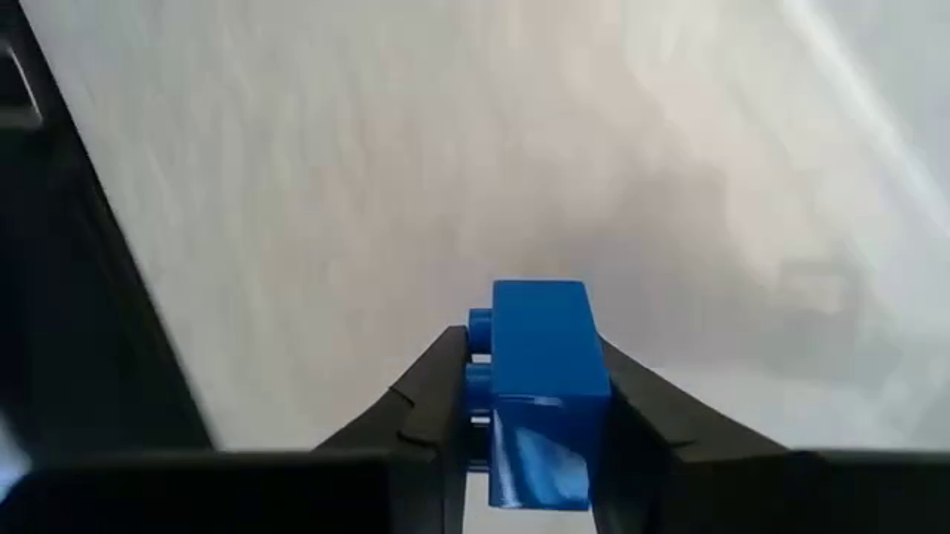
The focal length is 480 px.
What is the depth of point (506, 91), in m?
0.152
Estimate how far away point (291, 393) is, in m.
0.200
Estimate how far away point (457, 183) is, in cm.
16.2
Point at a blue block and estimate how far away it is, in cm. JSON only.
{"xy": [549, 371], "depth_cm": 7.8}
